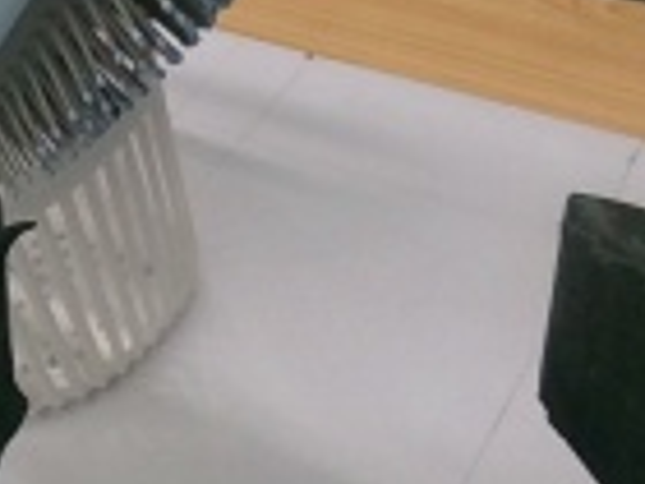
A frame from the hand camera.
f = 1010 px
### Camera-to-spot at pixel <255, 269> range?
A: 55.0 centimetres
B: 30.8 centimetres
B

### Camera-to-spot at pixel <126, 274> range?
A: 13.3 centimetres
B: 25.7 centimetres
B

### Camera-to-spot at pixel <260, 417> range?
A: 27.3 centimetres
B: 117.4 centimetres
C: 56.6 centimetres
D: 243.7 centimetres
A

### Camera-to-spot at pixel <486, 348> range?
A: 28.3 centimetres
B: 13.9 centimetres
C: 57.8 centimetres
A

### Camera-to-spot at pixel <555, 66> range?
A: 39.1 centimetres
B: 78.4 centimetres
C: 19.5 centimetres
A

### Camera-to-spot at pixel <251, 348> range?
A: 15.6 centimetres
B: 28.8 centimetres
B

